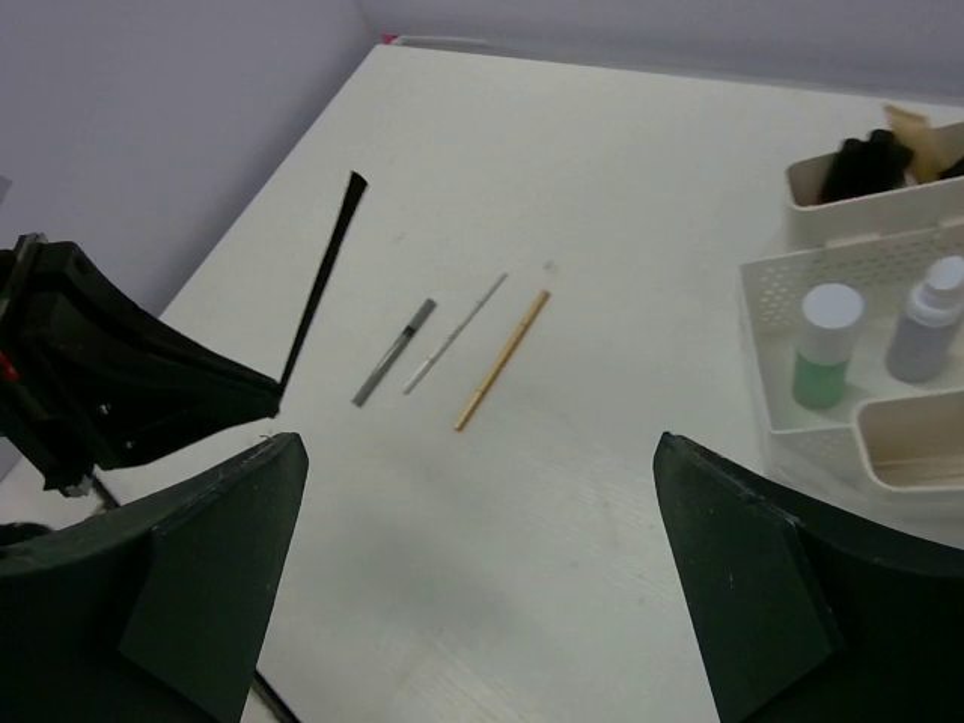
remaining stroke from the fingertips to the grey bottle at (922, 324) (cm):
16.1
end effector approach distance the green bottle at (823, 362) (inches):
5.9
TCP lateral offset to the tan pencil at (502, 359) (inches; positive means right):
0.8
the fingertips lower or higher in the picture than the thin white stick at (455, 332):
lower
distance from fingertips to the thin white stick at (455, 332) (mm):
428
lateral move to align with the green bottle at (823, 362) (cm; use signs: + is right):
20.7
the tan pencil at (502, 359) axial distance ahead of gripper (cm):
27.0
